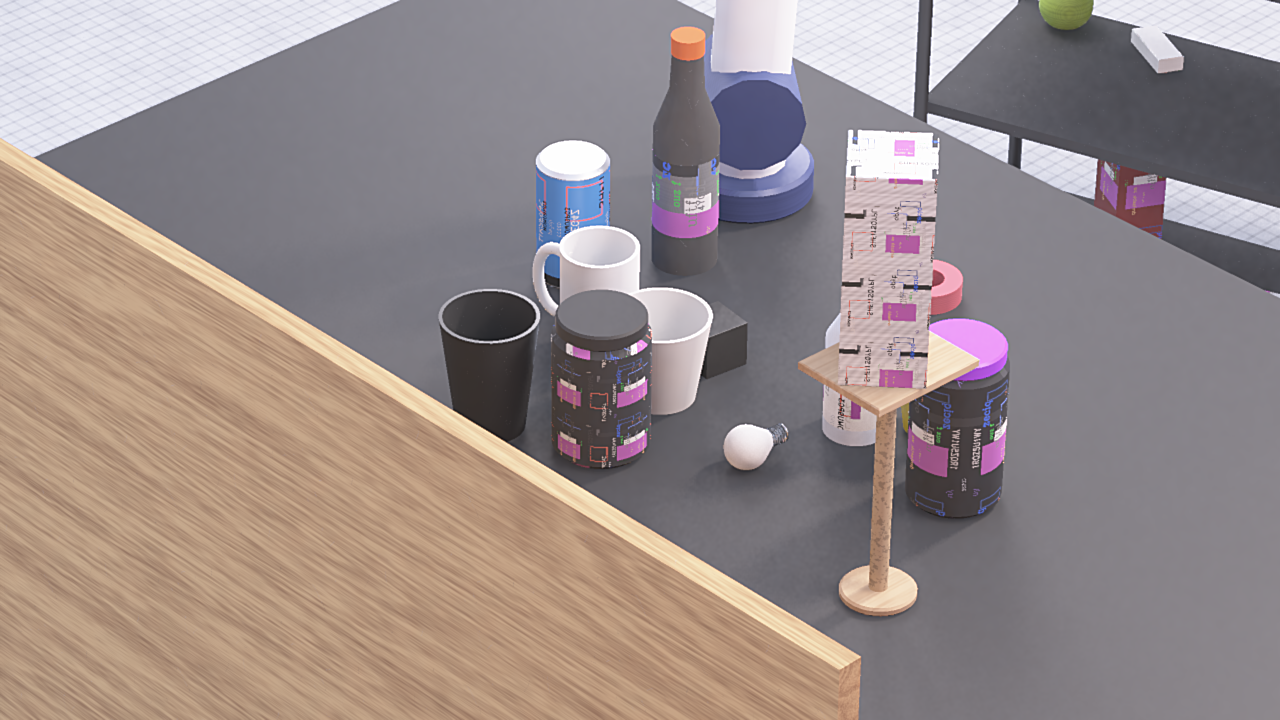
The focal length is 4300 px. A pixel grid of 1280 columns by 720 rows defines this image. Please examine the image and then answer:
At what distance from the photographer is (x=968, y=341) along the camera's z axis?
3.523 m

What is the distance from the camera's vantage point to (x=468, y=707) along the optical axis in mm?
3081

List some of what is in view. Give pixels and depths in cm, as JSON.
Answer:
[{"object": "box", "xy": [888, 259], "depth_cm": 326.6}, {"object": "cup", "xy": [490, 357], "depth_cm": 360.2}]

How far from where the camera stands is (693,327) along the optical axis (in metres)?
3.719

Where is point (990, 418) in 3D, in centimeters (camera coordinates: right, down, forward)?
(28.7, 4.8, 352.4)

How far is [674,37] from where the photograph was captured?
3790 mm

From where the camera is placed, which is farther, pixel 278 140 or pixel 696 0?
pixel 696 0

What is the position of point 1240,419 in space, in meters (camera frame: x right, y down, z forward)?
(0.517, 0.051, 3.705)

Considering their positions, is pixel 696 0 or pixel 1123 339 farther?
pixel 696 0

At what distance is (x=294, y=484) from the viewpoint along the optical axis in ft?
10.299

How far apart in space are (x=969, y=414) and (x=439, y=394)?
0.492 metres

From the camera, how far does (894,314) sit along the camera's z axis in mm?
3292

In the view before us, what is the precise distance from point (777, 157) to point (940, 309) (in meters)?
0.225

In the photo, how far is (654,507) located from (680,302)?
0.720 feet

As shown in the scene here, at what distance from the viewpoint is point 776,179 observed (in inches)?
156.32

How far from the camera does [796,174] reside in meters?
3.978

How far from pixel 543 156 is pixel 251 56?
1.967m

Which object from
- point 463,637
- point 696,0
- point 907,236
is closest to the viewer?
point 463,637
